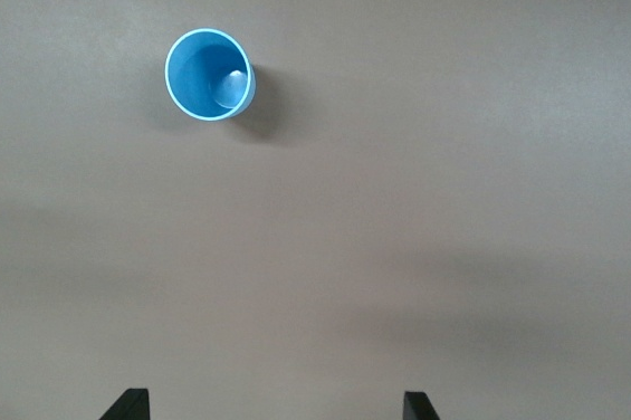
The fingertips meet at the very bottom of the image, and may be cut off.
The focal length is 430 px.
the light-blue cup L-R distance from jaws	Left by 96 mm.
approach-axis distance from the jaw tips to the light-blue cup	347 mm.
